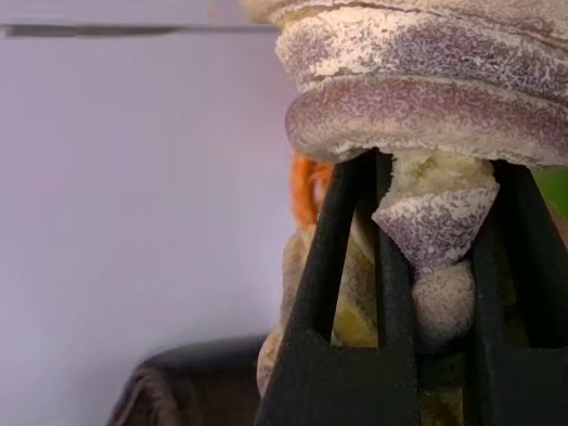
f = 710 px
**Question:** Along the viewing direction, how far away is point column 87, row 335 in centimeters? Round it.
**Answer:** 44 centimetres

**Question:** Along the viewing direction, how far away is point column 63, row 24 in centimeters? Round it.
**Answer:** 25 centimetres

**Question:** Along the viewing direction, how far away is point column 156, row 189 in centimeters? Round it.
**Answer:** 33 centimetres

**Question:** Along the viewing direction, how far away is point column 105, row 127 in centimeters? Round it.
**Answer:** 29 centimetres

**Question:** Along the viewing direction, how far away is point column 216, row 330 in centimeters? Round it.
**Answer:** 50 centimetres

**Question:** Along the viewing direction, how far away is point column 201, row 369 in centimeters? Round it.
**Answer:** 51 centimetres

